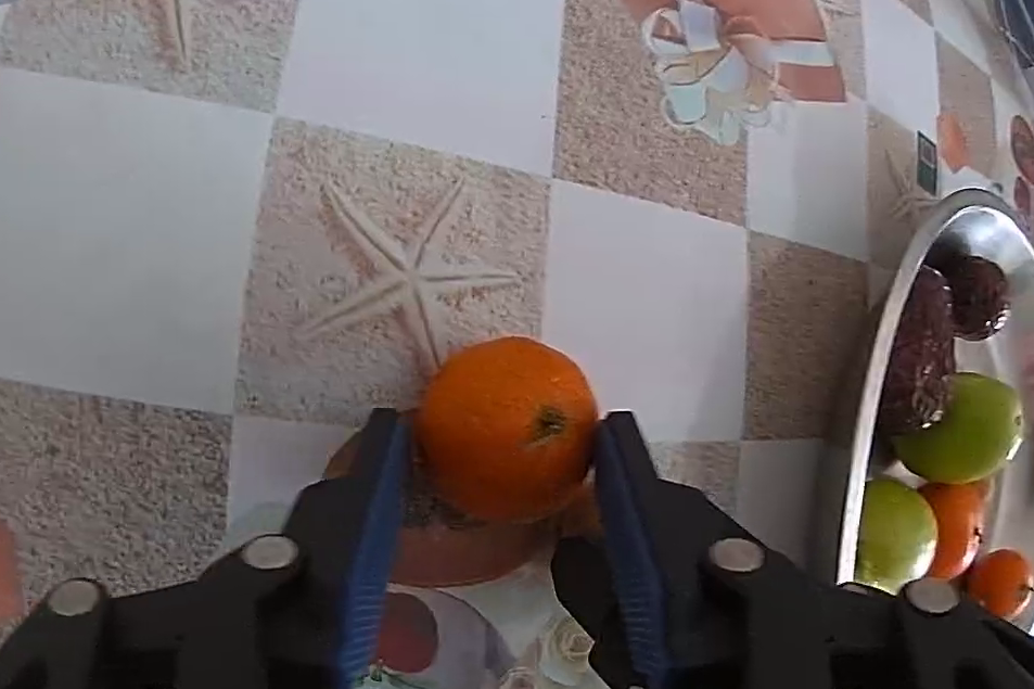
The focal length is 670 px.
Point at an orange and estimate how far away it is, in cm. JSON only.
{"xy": [510, 410], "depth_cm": 11.1}
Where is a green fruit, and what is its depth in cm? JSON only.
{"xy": [980, 430], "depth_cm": 16.2}
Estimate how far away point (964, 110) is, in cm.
25.0
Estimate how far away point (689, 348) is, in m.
0.163
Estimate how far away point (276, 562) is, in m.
0.074
